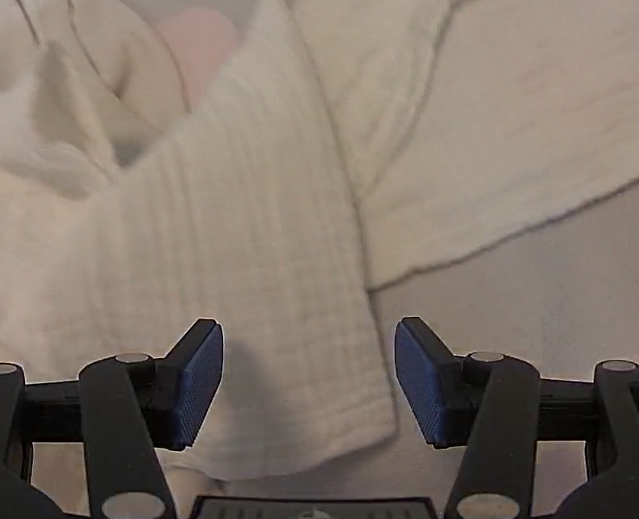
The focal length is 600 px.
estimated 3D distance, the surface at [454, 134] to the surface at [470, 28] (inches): 2.1
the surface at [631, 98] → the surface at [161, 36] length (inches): 9.0
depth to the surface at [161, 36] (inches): 11.4
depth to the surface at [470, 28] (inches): 9.8
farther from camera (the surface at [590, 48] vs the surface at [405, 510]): surface at [590, 48]
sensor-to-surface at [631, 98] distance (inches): 8.8
